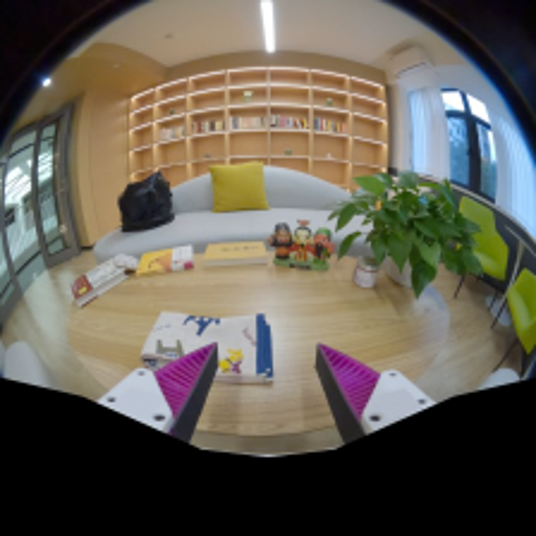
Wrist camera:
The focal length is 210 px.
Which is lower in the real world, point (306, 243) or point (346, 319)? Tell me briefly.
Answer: It's point (346, 319).
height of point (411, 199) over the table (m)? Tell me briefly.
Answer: It's 0.268m up.
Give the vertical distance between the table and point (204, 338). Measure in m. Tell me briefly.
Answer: Its height is 0.017m.
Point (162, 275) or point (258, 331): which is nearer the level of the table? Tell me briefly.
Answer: Point (162, 275) is lower.
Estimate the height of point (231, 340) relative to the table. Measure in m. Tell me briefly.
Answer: It's 0.016m up.
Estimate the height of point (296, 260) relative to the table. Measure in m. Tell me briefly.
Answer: Its height is 0.016m.
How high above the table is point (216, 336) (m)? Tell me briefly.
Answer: It's 0.017m up.
